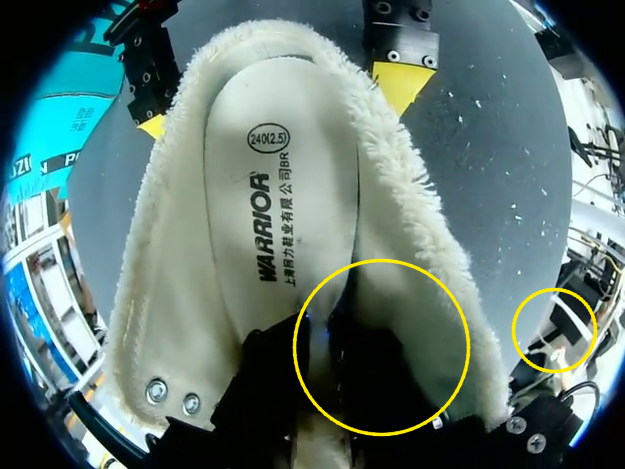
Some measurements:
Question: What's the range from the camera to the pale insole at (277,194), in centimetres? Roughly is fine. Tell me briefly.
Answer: From the viewpoint of this photo, the pale insole at (277,194) is 9 cm away.

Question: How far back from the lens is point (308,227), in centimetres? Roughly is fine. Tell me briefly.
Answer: Point (308,227) is at a depth of 9 cm.

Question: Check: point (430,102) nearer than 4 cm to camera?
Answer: No.

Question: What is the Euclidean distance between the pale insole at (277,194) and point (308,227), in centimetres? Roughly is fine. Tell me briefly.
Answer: Measured in 3D, the distance from the pale insole at (277,194) to point (308,227) is 2 cm.

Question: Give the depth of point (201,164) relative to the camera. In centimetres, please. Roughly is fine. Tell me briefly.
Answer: In camera coordinates, point (201,164) has a depth of 8 cm.

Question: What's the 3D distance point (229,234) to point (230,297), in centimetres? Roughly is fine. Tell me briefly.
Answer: A string stretched from point (229,234) to point (230,297) would measure 4 cm.

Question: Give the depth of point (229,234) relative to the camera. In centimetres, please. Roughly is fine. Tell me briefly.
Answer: The depth of point (229,234) is 9 cm.

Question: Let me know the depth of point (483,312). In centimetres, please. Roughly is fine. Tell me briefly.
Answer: The distance from the camera to point (483,312) is 11 cm.

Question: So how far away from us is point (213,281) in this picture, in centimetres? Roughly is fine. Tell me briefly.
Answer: Relative to the camera, point (213,281) sits at a depth of 10 cm.

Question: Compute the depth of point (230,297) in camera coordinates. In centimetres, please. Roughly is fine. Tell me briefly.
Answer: The distance between the lens and point (230,297) is 11 cm.

